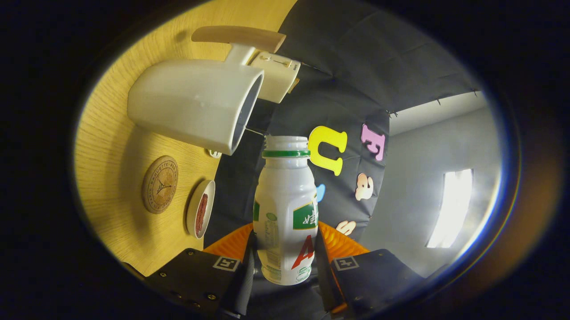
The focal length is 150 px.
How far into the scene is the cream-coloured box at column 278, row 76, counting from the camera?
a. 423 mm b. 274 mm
a

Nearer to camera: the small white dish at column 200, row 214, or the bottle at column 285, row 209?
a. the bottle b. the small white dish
a

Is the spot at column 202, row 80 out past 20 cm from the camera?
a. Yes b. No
b

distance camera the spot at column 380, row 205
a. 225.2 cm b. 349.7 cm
a

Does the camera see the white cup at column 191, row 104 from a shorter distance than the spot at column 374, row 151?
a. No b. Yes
b

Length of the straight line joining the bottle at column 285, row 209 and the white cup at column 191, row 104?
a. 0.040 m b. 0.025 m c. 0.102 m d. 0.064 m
c

